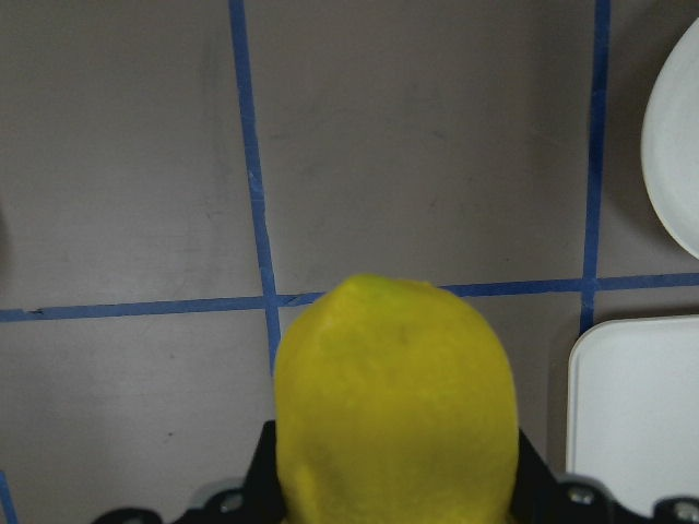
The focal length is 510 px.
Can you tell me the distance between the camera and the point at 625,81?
338mm

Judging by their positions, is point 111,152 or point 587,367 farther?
point 587,367

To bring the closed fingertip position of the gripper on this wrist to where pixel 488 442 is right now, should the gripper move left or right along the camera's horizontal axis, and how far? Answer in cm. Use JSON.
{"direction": "right", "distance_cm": 2.0}

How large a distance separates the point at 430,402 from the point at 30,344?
1.292ft

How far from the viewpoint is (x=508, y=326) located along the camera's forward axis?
386mm

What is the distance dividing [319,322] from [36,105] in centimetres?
33.2

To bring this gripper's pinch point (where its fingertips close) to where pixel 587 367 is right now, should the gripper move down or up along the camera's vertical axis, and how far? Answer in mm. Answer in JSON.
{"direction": "down", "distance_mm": 24}

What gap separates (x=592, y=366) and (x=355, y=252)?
0.667ft

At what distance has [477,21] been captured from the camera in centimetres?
33.0

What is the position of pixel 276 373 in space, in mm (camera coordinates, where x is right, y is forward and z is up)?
(-20, 133, -29)

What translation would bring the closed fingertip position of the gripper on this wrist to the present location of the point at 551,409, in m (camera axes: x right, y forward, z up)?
(0.147, 0.244, -0.060)

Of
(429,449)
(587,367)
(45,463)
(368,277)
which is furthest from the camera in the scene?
(45,463)

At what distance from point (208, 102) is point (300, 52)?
0.234ft

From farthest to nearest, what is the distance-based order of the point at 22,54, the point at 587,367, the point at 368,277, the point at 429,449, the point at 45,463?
1. the point at 45,463
2. the point at 587,367
3. the point at 22,54
4. the point at 368,277
5. the point at 429,449

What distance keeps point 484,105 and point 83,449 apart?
414 millimetres

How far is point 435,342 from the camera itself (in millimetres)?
115

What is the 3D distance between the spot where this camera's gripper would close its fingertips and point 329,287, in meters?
0.225

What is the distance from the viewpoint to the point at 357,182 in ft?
1.178

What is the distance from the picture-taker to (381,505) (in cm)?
11.0

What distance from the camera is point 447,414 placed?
0.363ft

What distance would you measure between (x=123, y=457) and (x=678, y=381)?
45.1 centimetres

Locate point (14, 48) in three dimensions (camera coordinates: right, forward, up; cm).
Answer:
(-22.6, 33.8, 14.4)

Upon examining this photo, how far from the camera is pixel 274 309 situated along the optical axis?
38.5 centimetres

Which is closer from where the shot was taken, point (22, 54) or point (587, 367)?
point (22, 54)

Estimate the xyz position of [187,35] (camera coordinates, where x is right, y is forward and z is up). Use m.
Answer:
(-0.109, 0.335, 0.150)

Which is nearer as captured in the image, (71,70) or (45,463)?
(71,70)

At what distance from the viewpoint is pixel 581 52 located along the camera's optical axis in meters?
0.334
